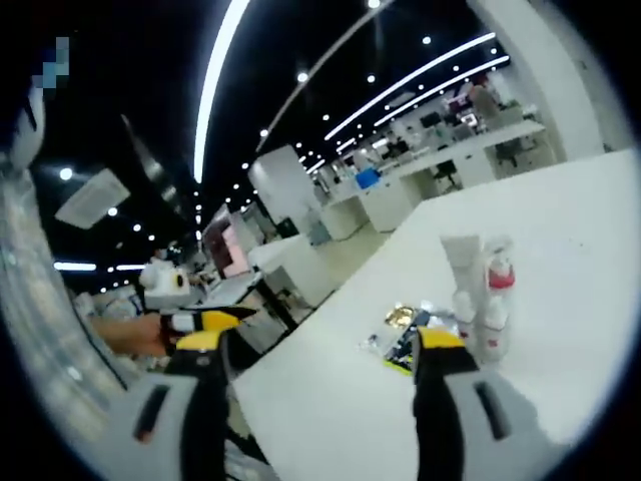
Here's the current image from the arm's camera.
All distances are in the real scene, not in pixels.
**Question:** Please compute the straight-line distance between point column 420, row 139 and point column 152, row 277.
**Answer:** 592.4 centimeters

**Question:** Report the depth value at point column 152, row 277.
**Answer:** 24.3 centimeters

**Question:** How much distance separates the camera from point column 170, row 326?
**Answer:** 23.5 centimeters

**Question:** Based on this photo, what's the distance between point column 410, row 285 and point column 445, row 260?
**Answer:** 12.0 centimeters

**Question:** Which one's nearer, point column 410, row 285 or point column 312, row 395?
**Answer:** point column 312, row 395

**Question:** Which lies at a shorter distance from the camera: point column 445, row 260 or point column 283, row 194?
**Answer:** point column 445, row 260

